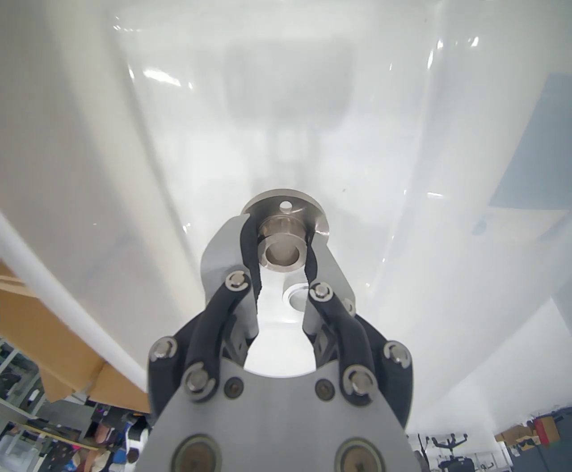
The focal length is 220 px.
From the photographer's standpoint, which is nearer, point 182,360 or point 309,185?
point 182,360

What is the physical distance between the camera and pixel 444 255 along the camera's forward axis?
0.571 feet

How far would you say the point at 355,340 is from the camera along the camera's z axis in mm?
70

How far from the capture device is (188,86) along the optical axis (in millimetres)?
121

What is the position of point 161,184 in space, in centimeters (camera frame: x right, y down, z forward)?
(-8.9, -4.1, 15.9)

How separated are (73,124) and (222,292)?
15.2 centimetres

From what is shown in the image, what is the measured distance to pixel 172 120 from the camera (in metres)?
0.132

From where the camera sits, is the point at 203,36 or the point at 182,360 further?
the point at 203,36

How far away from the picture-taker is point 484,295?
19.6 cm

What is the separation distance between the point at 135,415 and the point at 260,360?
3794 mm

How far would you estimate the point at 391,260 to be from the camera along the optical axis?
181 mm

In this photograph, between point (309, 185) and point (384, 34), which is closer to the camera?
point (384, 34)

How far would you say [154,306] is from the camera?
0.703 feet

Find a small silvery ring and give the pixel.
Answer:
[295, 297]

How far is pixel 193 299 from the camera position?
9.57 inches

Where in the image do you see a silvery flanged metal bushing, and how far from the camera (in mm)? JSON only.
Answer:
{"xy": [282, 254], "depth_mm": 126}

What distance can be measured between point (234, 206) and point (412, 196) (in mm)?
128

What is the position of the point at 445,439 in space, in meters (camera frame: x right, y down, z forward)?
(2.268, 2.728, 2.599)

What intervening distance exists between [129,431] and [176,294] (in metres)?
3.917
